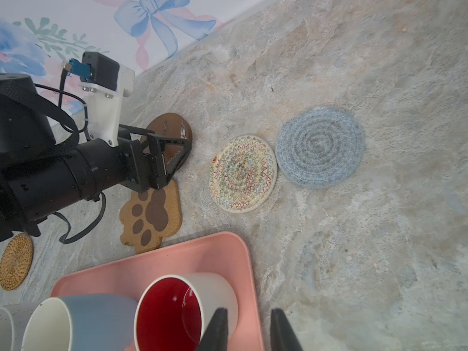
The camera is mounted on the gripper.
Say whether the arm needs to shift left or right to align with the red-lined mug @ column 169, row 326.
left

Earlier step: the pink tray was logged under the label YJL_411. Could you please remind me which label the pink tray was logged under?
The pink tray was logged under the label YJL_411.

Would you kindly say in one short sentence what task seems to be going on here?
The robot seems to be arranging mugs and coasters.

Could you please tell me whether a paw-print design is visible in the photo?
Yes, it is.

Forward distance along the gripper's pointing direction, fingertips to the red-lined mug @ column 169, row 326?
0.111 m

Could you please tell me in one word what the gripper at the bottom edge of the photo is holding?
Nothing

